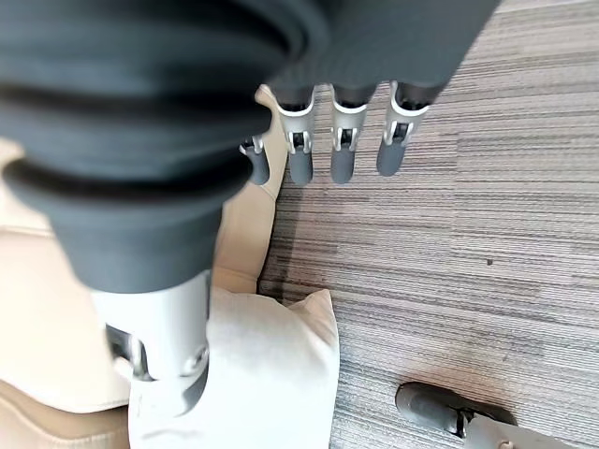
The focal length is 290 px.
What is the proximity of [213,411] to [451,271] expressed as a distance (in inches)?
18.57

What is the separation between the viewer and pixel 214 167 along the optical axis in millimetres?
66

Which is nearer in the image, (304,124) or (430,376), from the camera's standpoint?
(304,124)

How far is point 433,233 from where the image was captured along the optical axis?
1.915 ft

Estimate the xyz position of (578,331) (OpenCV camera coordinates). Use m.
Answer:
(0.475, 0.151, 0.474)

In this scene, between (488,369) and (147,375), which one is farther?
(488,369)

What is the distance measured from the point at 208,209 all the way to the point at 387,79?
5.7cm

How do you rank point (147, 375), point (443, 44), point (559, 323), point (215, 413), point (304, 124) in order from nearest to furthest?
point (443, 44) → point (147, 375) → point (304, 124) → point (215, 413) → point (559, 323)

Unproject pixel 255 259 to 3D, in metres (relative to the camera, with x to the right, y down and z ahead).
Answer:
(-0.066, 0.046, 0.653)

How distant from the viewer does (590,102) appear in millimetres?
541

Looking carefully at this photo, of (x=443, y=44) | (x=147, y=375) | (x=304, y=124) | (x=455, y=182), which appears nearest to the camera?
(x=443, y=44)

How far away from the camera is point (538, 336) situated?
1.611ft

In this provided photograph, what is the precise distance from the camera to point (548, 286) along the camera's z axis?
0.502 meters

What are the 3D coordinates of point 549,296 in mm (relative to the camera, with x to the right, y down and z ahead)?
(447, 97, 499)

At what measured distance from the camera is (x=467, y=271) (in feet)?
1.798

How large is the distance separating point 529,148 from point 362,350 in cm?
50.1

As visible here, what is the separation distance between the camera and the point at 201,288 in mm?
98

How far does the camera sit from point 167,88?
5.0 centimetres

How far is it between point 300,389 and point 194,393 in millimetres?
395

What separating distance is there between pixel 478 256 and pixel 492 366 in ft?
0.621

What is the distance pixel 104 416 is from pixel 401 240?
560 millimetres

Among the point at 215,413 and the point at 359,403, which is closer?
the point at 215,413

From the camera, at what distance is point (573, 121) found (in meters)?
0.544
